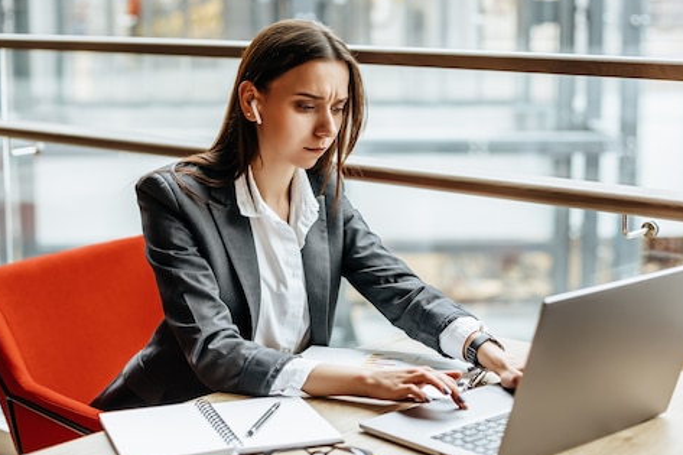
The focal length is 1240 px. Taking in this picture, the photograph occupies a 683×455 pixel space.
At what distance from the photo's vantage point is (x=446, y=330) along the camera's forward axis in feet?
6.99

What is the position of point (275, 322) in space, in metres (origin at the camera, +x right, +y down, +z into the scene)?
(-0.12, 0.17, 2.25)

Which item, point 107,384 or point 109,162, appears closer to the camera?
point 107,384

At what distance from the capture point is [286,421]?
1768mm

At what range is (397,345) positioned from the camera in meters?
2.25

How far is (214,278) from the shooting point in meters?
2.14

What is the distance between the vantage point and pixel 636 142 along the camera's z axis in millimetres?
15594

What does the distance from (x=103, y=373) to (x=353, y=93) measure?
0.80 m

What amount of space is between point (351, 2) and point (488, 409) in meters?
13.3

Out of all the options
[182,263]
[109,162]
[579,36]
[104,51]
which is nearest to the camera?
[182,263]

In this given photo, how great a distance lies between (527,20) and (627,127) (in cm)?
187

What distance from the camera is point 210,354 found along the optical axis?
199 cm

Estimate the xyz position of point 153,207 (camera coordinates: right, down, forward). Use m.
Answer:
(-0.33, -0.04, 2.15)

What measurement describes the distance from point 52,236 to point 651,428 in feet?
40.0

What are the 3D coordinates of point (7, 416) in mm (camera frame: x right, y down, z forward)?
(-631, 358, 2347)

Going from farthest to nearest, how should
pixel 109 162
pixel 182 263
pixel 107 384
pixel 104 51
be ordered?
pixel 109 162 > pixel 104 51 > pixel 107 384 > pixel 182 263

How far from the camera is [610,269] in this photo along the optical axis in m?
15.0

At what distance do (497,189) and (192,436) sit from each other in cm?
104

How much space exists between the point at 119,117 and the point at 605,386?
13.4 m

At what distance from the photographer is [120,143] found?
132 inches

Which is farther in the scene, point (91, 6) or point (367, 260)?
point (91, 6)

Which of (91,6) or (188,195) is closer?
(188,195)

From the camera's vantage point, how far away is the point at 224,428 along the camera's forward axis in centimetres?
173
